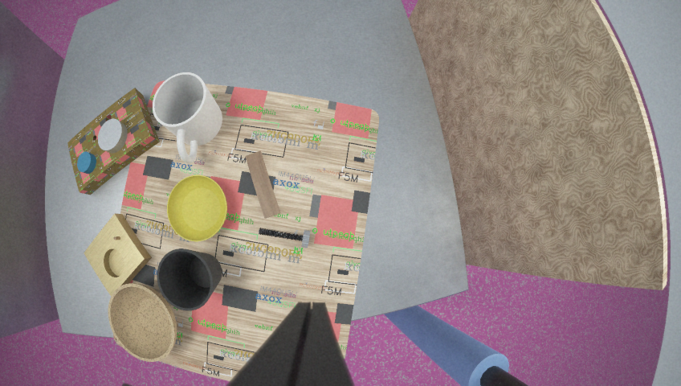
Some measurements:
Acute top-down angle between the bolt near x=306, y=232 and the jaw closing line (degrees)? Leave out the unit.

9

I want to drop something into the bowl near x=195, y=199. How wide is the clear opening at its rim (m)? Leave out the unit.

0.085

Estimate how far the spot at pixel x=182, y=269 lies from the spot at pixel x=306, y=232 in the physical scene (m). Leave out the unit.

0.177

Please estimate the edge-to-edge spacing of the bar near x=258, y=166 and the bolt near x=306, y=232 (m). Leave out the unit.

0.014

